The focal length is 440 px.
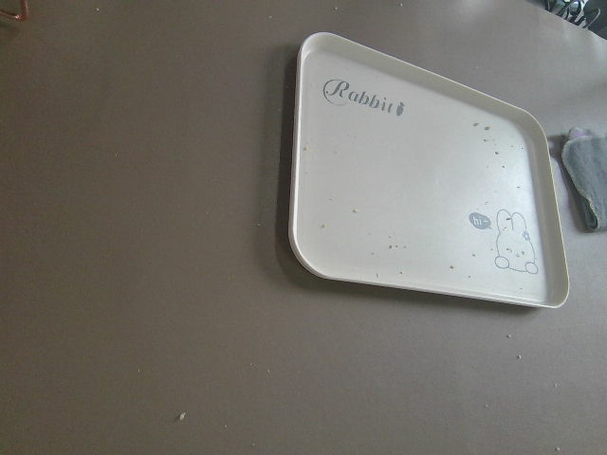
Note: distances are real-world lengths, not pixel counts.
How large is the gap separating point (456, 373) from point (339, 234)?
0.152m

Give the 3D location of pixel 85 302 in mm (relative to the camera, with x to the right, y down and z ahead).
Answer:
(-129, 43, 260)

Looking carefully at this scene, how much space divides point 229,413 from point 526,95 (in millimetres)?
483

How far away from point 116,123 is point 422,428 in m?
0.314

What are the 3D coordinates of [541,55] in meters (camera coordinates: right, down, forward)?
(0.303, -0.223, 0.562)

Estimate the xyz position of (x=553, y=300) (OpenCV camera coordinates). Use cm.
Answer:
(24.6, 7.0, 43.4)

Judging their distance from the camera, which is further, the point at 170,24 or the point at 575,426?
the point at 575,426

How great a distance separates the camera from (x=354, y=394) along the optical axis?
0.319 metres

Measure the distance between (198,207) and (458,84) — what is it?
12.03 inches

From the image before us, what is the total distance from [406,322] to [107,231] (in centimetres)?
23.3

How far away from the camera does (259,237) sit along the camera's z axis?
0.321 metres

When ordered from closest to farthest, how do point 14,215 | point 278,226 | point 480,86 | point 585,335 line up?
point 14,215 < point 278,226 < point 585,335 < point 480,86

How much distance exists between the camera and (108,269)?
0.270 meters

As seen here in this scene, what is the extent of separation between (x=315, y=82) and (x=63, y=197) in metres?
0.222

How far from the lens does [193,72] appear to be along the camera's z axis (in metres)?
0.334

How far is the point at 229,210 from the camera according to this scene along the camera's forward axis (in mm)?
316

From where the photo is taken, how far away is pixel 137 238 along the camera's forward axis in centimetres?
28.3

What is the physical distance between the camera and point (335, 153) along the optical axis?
1.217 ft

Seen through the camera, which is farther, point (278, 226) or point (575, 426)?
point (575, 426)

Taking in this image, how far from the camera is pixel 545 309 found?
17.09 inches

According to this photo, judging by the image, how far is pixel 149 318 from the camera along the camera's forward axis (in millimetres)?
273

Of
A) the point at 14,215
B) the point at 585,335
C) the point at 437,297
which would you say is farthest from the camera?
the point at 585,335

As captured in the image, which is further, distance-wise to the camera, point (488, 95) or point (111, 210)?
point (488, 95)
